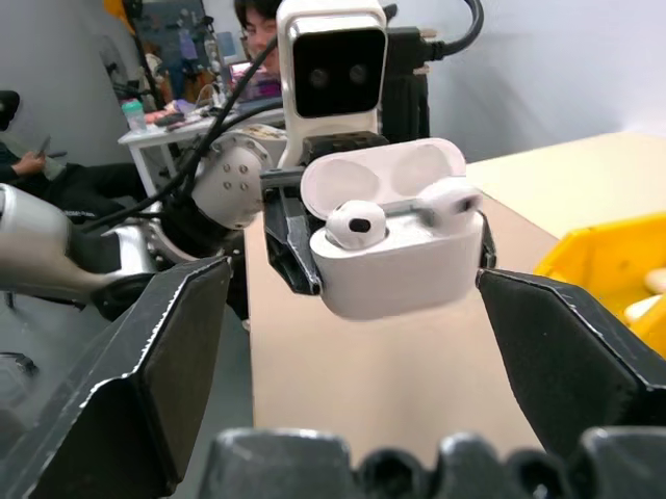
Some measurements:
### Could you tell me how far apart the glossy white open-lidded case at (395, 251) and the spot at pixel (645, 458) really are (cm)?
7.8

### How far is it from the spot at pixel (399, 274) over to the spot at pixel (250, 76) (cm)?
18.5

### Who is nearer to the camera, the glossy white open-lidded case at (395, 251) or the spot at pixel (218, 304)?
spot at pixel (218, 304)

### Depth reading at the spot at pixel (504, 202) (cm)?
60.8

